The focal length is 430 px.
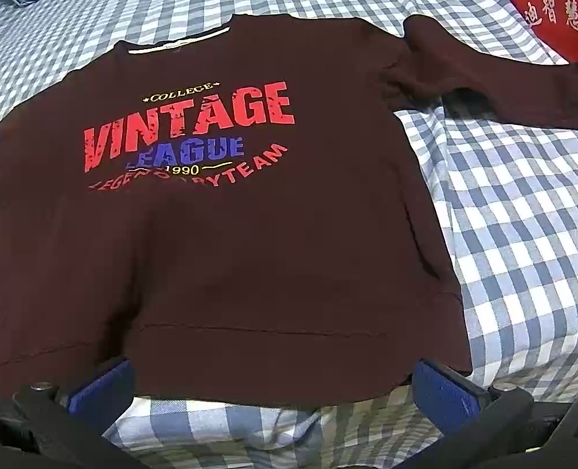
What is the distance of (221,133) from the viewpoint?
20.02 inches

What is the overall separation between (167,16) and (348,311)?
710 millimetres

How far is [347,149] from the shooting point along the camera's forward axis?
456 mm

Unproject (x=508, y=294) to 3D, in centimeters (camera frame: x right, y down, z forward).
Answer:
(19.8, 5.1, 34.8)

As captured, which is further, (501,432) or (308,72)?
(308,72)

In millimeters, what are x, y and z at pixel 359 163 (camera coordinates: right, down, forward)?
(73, -74, 438)

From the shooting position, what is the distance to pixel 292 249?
1.249ft

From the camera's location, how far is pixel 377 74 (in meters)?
0.532

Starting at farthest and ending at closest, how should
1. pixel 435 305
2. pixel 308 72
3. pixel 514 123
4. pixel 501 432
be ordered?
1. pixel 308 72
2. pixel 514 123
3. pixel 435 305
4. pixel 501 432

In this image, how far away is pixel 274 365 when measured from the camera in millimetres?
323

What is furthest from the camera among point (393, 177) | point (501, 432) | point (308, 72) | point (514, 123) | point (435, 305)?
point (308, 72)

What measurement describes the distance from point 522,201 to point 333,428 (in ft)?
0.980

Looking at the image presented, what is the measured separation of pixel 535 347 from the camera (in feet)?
1.078

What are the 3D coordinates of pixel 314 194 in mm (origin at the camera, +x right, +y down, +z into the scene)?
(25, -40, 422)

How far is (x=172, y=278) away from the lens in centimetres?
36.7

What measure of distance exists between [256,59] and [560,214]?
0.458m

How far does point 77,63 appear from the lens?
0.693 m

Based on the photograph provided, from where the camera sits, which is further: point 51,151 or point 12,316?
point 51,151

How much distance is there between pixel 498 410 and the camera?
75 mm

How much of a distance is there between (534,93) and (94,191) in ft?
1.917

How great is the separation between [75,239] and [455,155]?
0.419 metres

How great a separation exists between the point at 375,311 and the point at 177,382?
0.169 meters

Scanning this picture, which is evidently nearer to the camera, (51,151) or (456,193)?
(456,193)
